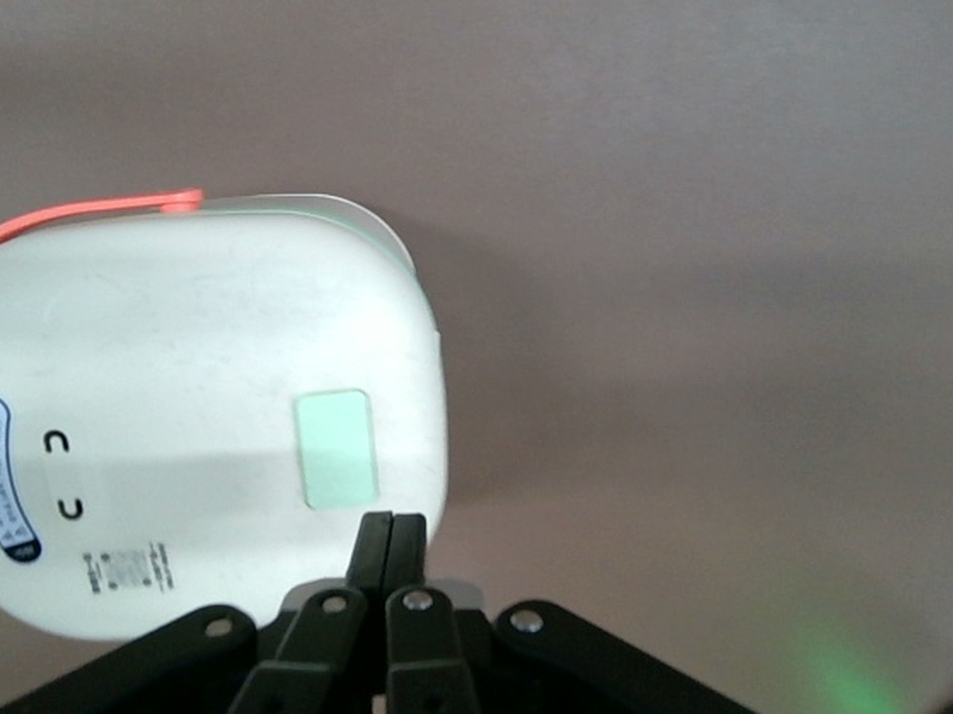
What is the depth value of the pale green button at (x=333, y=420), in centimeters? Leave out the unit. 22.6
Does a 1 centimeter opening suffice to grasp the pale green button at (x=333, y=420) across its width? nope
